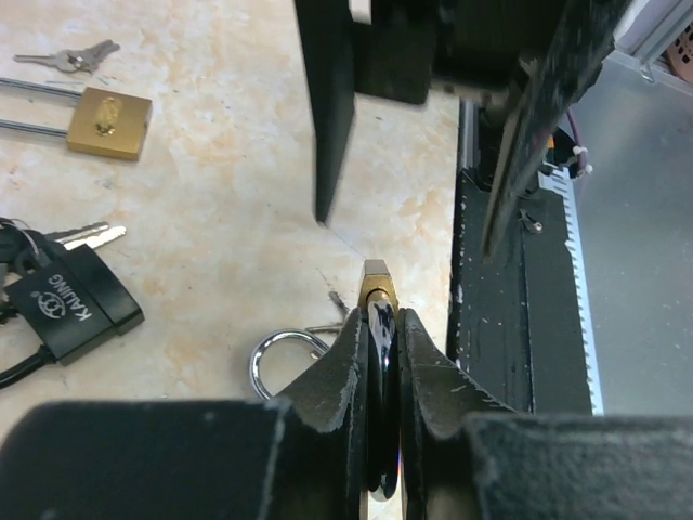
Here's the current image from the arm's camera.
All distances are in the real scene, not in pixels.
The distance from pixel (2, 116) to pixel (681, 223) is 64.9 centimeters.
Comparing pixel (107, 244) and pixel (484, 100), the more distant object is pixel (107, 244).
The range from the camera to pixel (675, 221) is 50.5 centimeters.
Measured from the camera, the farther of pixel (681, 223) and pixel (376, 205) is pixel (681, 223).
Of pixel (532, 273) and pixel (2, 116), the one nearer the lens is pixel (2, 116).
